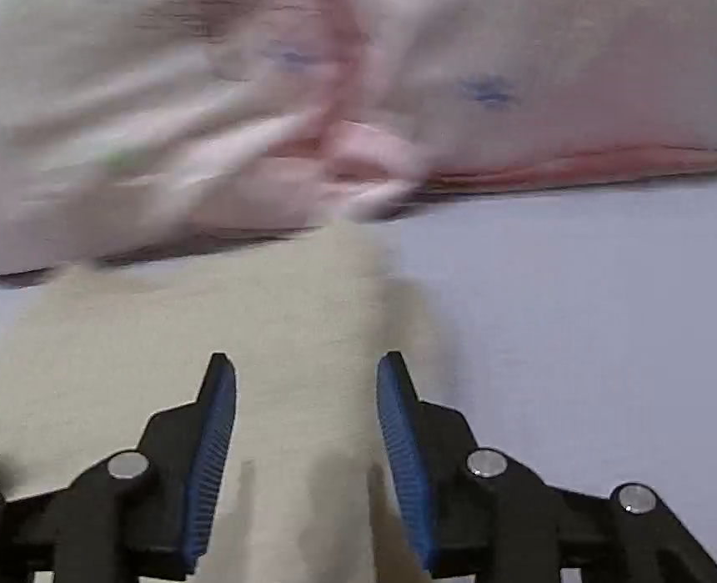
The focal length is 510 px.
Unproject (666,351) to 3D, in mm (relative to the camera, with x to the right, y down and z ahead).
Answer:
(142, 30, 205)

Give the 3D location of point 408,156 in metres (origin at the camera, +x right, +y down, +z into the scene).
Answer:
(0.029, -0.077, 0.286)

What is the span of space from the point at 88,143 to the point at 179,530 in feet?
0.961

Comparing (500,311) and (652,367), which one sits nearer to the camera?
(652,367)

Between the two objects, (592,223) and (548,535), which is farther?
(592,223)

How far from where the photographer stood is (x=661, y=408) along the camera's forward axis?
18.8 cm

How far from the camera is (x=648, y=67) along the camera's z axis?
0.211m

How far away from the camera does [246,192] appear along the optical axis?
0.299 m

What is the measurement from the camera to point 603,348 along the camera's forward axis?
0.712 ft

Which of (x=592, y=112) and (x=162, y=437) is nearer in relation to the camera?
(x=162, y=437)

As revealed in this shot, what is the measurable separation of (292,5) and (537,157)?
16.9 cm

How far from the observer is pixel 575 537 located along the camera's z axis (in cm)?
7.0

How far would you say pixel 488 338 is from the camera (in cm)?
23.7

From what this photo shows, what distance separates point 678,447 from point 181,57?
0.324 meters

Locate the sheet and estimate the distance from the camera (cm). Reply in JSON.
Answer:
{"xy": [683, 367], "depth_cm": 19.7}

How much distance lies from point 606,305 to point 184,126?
25.6 centimetres

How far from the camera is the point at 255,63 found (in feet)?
0.909

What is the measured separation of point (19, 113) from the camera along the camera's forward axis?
27.2 centimetres
